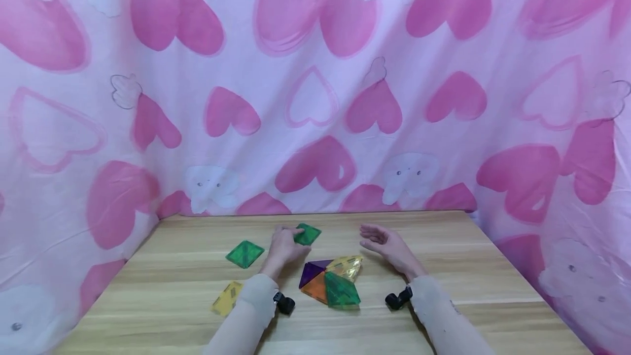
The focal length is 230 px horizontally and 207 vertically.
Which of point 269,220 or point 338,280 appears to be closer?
point 338,280

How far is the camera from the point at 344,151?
0.68 meters

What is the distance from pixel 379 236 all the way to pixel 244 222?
0.42 meters

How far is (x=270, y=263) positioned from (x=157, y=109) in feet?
1.60

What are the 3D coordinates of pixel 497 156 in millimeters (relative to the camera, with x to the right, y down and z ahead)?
(512, -62, 642)

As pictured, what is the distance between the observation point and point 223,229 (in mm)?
714

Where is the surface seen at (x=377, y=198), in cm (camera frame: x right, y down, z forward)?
(20.4, 7.8, 74.4)

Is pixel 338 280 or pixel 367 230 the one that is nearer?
pixel 338 280

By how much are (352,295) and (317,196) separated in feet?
1.09

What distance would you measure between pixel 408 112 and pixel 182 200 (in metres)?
0.73

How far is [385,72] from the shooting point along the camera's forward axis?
568mm

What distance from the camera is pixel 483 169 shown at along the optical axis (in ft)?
2.25

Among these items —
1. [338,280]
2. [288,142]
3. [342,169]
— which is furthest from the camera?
[342,169]

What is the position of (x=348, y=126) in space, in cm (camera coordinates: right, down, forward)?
(9.5, -15.6, 63.5)

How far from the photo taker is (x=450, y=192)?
742 mm

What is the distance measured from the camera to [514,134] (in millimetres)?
625

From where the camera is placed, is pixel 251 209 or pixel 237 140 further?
pixel 251 209

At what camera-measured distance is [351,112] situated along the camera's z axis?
0.61 meters

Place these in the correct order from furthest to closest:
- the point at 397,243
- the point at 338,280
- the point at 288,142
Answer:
1. the point at 288,142
2. the point at 397,243
3. the point at 338,280

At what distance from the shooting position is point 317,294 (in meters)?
0.52

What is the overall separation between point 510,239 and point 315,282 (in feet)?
1.82

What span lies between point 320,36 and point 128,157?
54.6 centimetres

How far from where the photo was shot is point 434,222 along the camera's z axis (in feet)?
2.26
